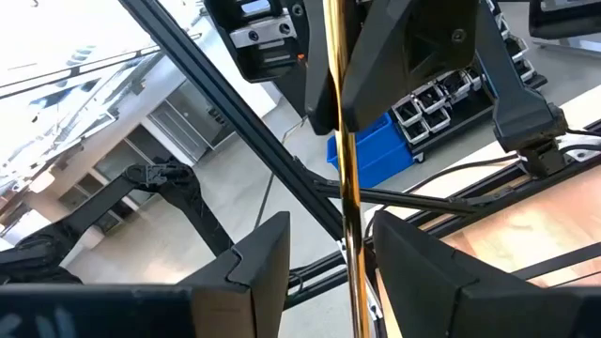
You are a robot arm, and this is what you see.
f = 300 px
Say whether I should move up or down, in my camera's view, to point at the thin gold stem @ (346, 141).
Answer: Up
How far across, left or right, is the thin gold stem @ (346, 141) from the jaws (millimeters)? A rough figure will do.
Answer: 5 mm right
